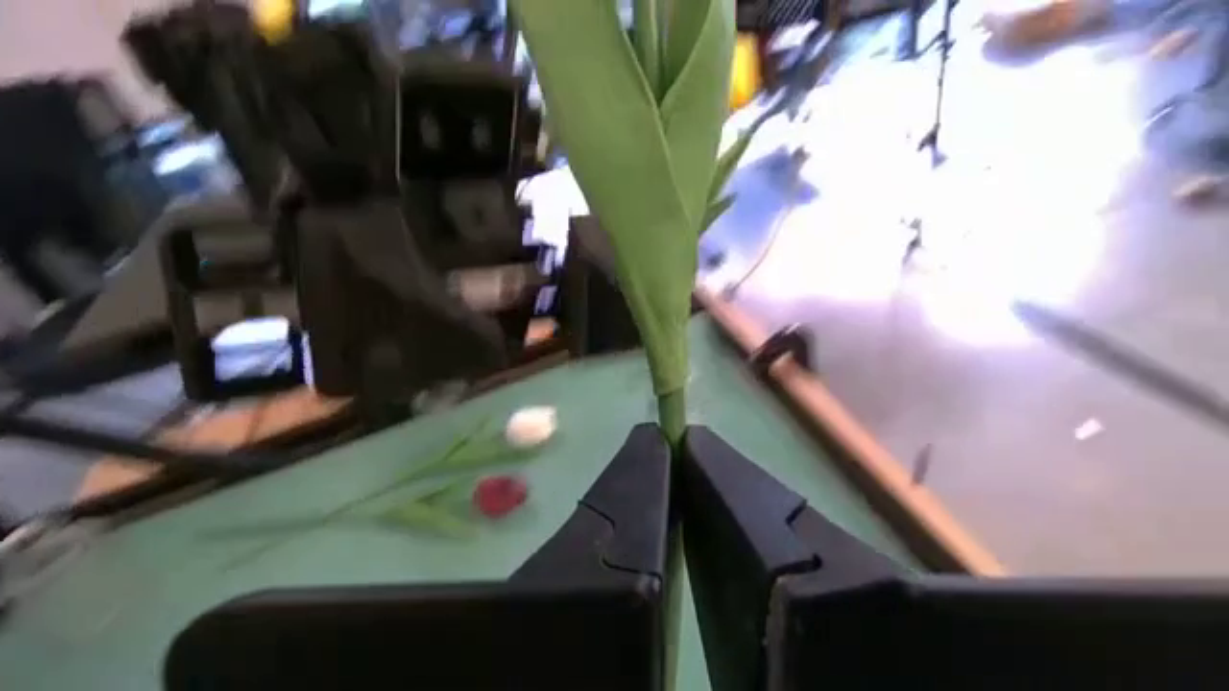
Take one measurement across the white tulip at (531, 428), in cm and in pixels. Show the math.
Real span ≈ 4.8 cm
Endpoints: (506, 428), (555, 428)
Span in the image = 555 − 506 = 49 px
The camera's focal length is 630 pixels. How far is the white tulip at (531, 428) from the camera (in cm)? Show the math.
Distance from the camera = focal length × real span / span in the image = 630 × 4.8 / 49 = 61.7 cm
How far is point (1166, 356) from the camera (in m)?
1.694
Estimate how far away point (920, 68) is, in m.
3.204
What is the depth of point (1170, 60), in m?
3.159
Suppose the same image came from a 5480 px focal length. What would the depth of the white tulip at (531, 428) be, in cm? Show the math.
Distance from the camera = focal length × real span / span in the image = 5480 × 4.8 / 49 = 536.8 cm
